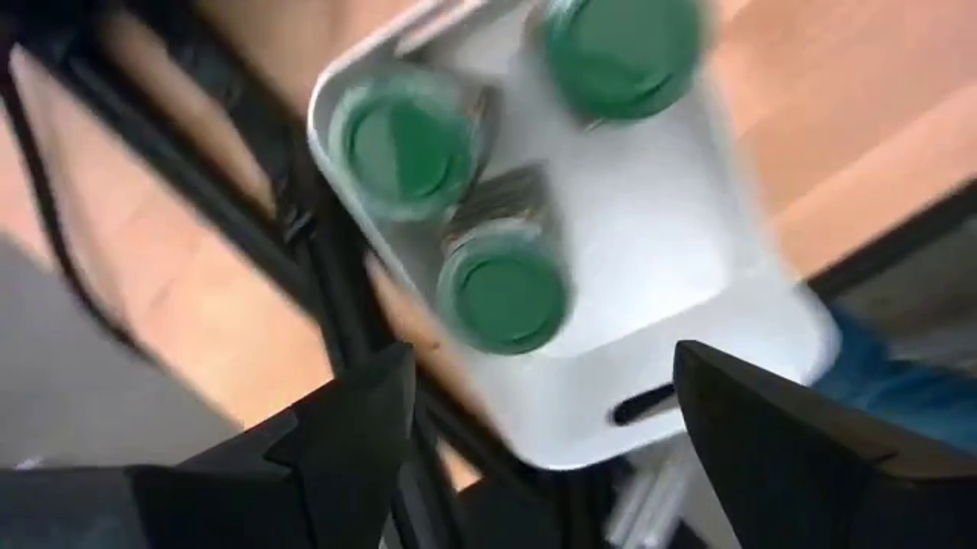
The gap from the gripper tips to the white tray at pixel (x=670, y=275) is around 18 centimeters.
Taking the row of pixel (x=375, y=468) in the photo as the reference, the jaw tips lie above it.
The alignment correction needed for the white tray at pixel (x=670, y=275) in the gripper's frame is 9 centimeters right and 3 centimeters down.
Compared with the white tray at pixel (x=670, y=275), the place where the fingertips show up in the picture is lower.
